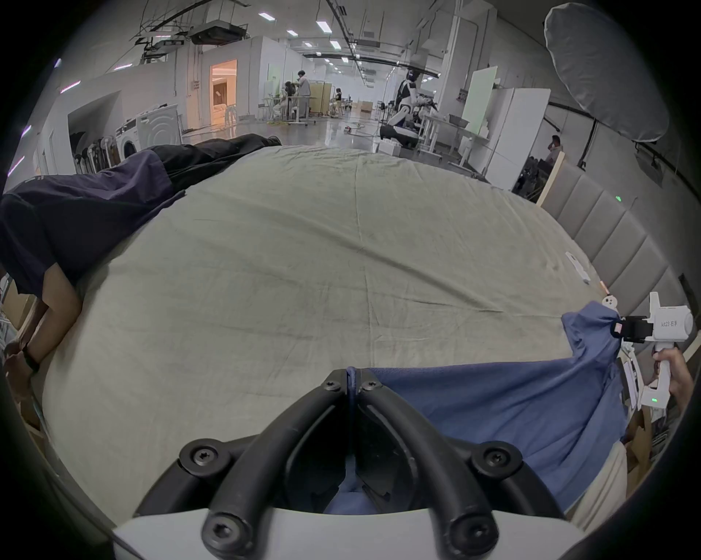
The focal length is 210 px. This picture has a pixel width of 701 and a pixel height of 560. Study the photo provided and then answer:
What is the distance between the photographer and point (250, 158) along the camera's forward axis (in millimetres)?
590

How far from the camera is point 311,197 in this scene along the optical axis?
1.350ft

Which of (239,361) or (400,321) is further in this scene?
(400,321)

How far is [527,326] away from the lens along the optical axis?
0.836ft

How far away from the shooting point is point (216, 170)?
49.0 centimetres

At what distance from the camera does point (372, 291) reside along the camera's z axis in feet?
0.851

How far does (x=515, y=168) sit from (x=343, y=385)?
10.507 feet

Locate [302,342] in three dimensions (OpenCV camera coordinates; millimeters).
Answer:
(-49, 63, 202)

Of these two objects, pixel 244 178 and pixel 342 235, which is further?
pixel 244 178

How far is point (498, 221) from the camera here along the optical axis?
1.645ft

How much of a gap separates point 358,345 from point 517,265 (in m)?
0.409

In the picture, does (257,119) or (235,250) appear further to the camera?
(257,119)

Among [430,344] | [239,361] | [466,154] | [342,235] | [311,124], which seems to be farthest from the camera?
[311,124]

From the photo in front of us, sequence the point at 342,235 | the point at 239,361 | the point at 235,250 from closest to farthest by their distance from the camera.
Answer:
the point at 239,361 < the point at 235,250 < the point at 342,235

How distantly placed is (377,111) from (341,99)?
1.187 metres

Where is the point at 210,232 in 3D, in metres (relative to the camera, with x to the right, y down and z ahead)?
(-0.240, -0.083, 0.298)

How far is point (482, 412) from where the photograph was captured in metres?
0.149

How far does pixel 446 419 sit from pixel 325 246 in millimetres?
267

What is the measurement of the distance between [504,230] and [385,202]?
35.7 cm

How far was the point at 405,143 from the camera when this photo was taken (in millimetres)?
3094

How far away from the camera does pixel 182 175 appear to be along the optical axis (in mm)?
397

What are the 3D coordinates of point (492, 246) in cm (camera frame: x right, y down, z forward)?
(32.0, -7.7, 39.5)

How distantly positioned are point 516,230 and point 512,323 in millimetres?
418
